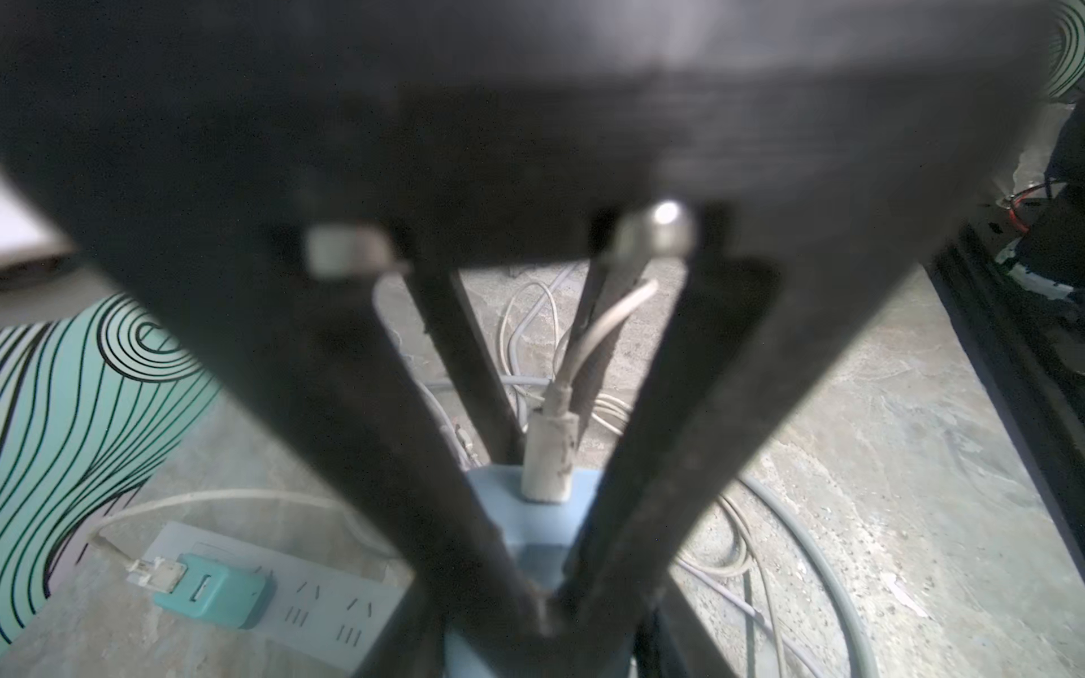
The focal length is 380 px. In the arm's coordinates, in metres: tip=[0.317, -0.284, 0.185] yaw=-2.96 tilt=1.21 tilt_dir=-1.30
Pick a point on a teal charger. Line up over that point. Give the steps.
Teal charger: pixel (210, 591)
Where the gripper would land: (608, 648)
Offset right in the image ~ -0.217 m
Offset up in the image ~ 0.023 m
Image right, in the arm's axes = (cos(yaw), sin(yaw)) = (cos(-2.96), sin(-2.96)) = (-0.984, -0.181)
Image up, in the arm's axes = (-sin(yaw), cos(yaw)) = (0.181, -0.984)
Move = offset right * image right + offset up * image up = -0.217 * (-0.984, -0.181) + 0.023 * (0.181, -0.984) = (0.218, 0.017) m
New position = tip + move = (0.317, -0.284) + (0.218, 0.017) = (0.535, -0.267) m
Distance to move = sqrt(0.218**2 + 0.017**2) = 0.219 m
Lined up to begin with (within 0.02 m)? 0.219 >= 0.02, so no
